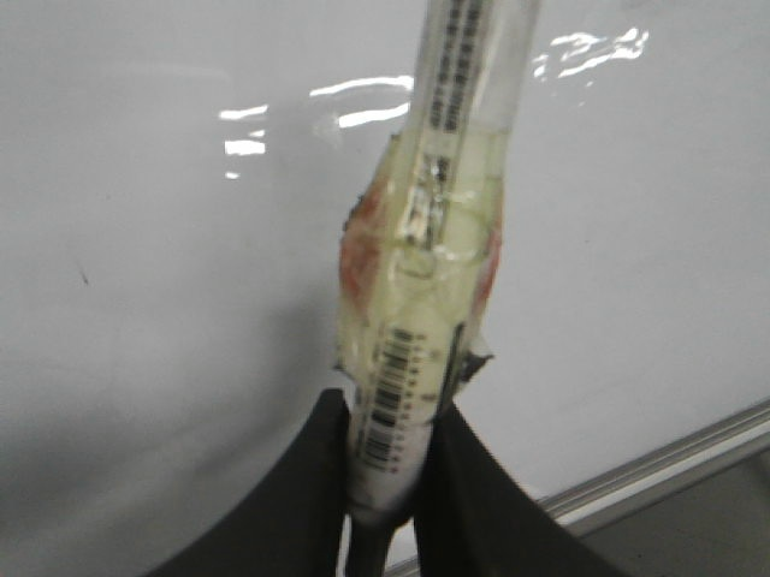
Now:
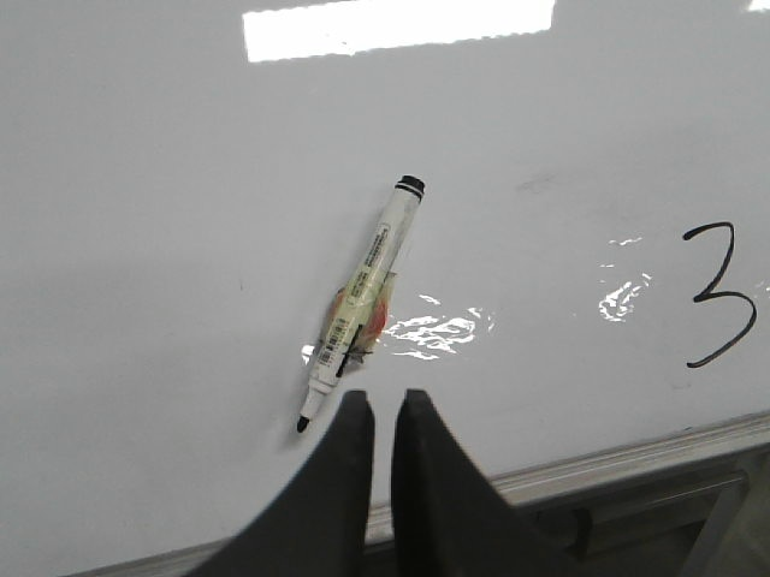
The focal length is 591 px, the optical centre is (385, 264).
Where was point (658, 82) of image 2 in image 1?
out of view
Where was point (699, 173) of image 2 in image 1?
out of view
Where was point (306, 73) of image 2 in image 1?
out of view
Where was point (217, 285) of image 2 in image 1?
[21, 297]
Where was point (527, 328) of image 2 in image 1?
[610, 273]
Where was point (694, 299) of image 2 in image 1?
out of view
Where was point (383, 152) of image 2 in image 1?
out of view
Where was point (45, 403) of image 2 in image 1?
out of view
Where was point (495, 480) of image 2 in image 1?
[552, 497]
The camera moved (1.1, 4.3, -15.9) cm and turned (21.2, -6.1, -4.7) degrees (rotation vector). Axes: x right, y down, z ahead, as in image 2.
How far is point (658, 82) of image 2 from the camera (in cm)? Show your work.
Same point in image 1: out of view, so can't triangulate
Depth by eye ≈ 35.4 cm
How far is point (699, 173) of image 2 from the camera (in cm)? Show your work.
Same point in image 1: out of view, so can't triangulate
Depth by eye ≈ 35.8 cm
